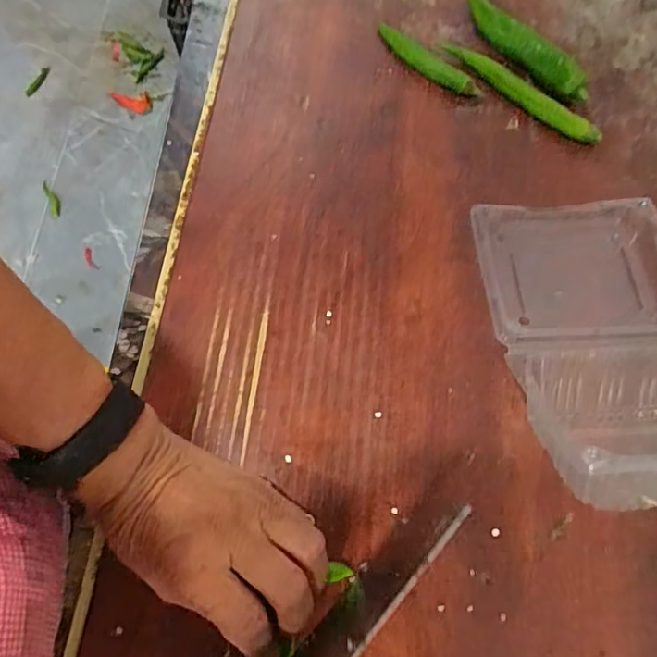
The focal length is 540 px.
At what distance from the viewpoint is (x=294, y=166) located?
17.60 inches

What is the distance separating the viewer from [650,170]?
1.471ft

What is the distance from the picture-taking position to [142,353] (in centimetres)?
37.9

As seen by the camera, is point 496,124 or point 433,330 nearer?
point 433,330

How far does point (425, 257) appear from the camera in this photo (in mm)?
411

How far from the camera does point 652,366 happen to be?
35.3 cm

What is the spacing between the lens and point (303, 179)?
0.442 m

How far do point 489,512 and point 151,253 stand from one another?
0.302m

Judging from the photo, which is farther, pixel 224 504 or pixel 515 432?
pixel 515 432

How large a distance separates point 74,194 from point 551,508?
4.317 ft

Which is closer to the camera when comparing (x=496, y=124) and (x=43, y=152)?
(x=496, y=124)

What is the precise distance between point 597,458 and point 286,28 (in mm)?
462

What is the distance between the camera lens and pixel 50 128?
1.331 m

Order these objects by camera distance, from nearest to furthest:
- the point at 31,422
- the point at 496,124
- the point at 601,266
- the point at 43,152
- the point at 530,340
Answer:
the point at 31,422
the point at 530,340
the point at 601,266
the point at 496,124
the point at 43,152

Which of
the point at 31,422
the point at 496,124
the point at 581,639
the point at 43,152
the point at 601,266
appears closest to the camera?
the point at 31,422

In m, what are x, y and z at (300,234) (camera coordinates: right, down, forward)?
(-0.022, -0.072, 0.416)

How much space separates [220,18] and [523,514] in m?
0.502

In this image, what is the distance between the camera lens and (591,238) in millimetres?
410

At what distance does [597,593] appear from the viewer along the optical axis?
310mm

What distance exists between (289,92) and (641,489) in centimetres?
41.9

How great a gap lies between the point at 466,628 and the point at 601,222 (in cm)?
30.0

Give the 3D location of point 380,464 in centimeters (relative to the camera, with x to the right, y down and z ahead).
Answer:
(3.3, 8.5, 34.2)

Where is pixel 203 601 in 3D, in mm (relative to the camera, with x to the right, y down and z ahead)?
(-58, 127, 253)
